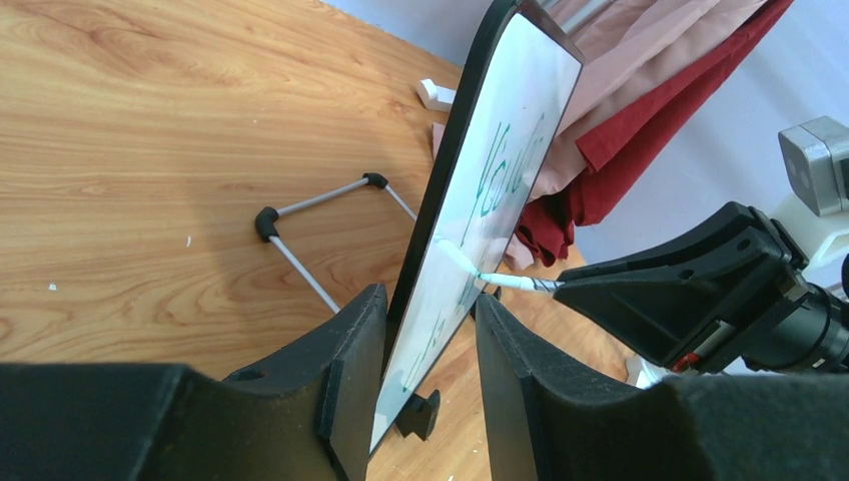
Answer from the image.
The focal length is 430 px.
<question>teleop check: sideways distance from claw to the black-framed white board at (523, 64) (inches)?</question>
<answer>1.2 inches to the right.</answer>
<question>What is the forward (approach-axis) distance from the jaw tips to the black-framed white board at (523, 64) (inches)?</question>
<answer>About 2.2 inches.</answer>
